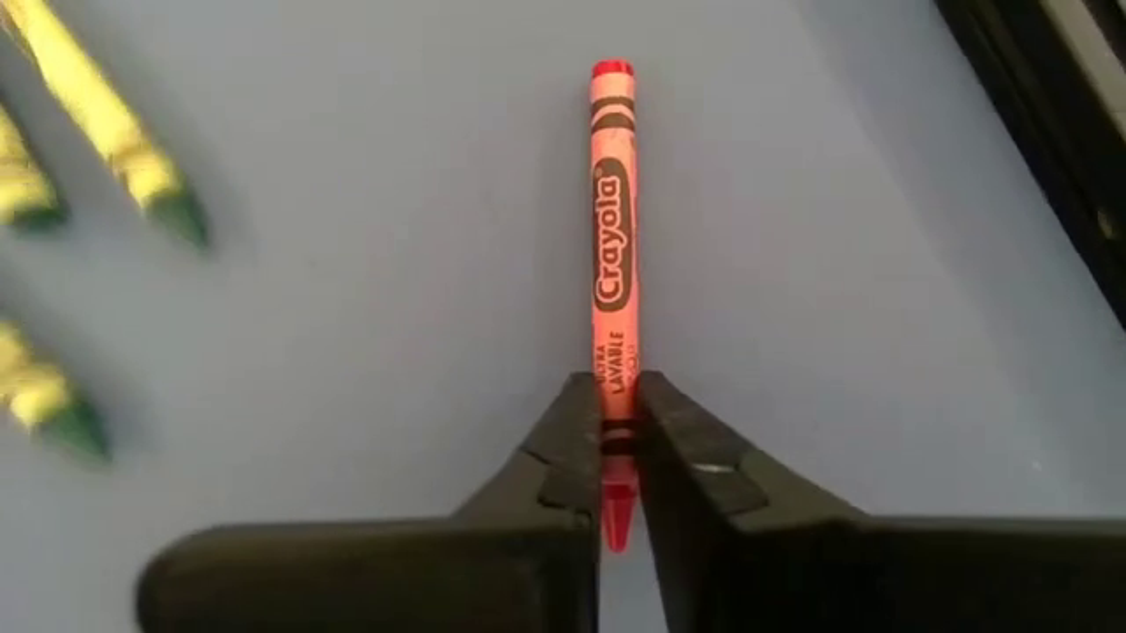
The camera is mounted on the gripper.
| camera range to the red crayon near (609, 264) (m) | 0.11 |
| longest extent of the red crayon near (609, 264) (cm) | 9 |
